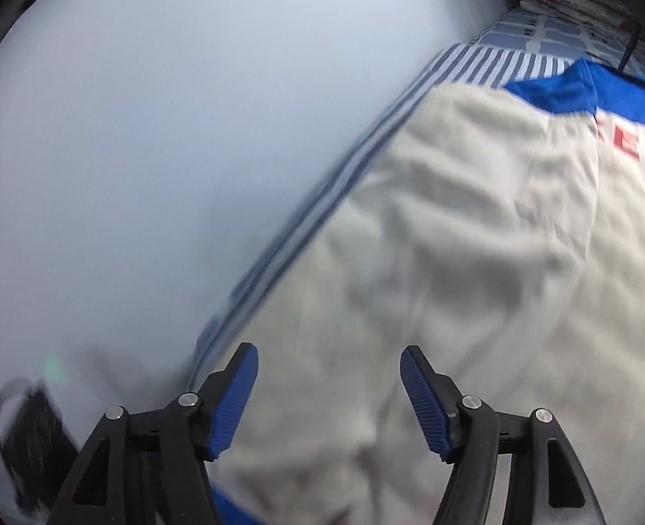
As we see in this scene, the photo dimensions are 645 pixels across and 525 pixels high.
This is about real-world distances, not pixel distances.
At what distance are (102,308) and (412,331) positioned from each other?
11.39 inches

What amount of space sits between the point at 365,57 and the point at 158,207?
0.317 meters

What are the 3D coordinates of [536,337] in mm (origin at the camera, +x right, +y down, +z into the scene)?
(118, 40, 110)

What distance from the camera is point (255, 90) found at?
0.230 metres

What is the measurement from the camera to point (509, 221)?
149 millimetres

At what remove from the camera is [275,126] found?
263 mm

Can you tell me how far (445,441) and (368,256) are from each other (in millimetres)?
140

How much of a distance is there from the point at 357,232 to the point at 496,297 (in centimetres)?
11.0

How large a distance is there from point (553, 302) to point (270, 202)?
0.925 feet

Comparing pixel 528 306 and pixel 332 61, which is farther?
pixel 332 61

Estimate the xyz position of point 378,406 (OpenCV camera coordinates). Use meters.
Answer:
(0.031, 0.081, 0.135)

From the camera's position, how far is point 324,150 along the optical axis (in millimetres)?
315

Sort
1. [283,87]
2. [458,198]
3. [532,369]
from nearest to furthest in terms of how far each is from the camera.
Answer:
[532,369] < [458,198] < [283,87]

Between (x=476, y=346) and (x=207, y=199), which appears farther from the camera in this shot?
(x=207, y=199)

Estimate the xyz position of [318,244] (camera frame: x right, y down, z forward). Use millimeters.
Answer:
(-3, -14, 213)

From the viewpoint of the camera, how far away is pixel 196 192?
241mm

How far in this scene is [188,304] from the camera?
278mm

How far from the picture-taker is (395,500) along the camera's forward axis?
0.100 metres

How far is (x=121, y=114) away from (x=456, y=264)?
0.940 feet

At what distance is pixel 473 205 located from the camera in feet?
0.545

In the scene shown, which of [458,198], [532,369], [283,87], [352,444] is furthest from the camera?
[283,87]

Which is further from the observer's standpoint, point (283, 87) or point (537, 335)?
point (283, 87)

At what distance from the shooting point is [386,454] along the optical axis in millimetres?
118
